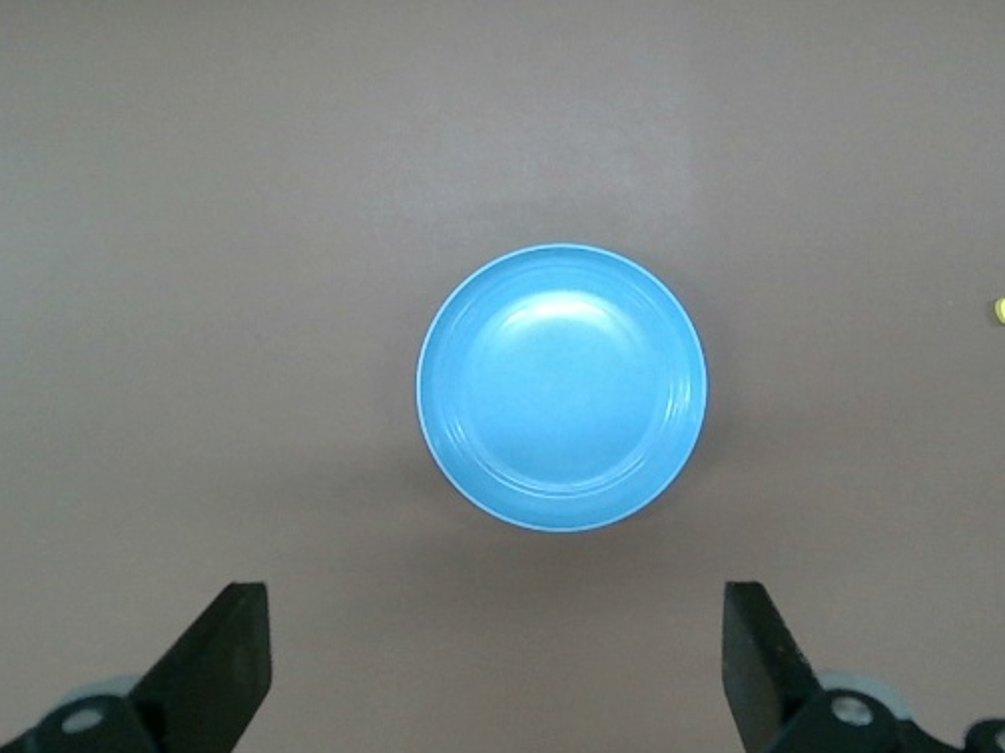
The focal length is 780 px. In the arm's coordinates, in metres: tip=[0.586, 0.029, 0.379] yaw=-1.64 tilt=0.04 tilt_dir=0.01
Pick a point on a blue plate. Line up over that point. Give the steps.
Blue plate: at (561, 373)
Spot straight below the gripper: (534, 370)
Offset right in the picture ~ 0.018 m
Offset up in the picture ~ -0.002 m
Picture right, in the arm's axes = (cos(yaw), sin(yaw)) = (cos(-1.64), sin(-1.64)) = (-0.069, -0.998)
Picture up, in the arm's axes = (-sin(yaw), cos(yaw)) = (0.998, -0.069)
Move = offset right * picture right + offset up * picture up = 0.018 * (-0.069, -0.998) + (-0.002) * (0.998, -0.069) = (-0.003, -0.018) m
Goal = tip + move = (0.586, 0.029) + (-0.003, -0.018) = (0.583, 0.011) m
Length of the move = sqrt((-0.003)**2 + (-0.018)**2) = 0.018 m
Lined up to begin with (within 0.02 m)? 0.018 < 0.02, so yes
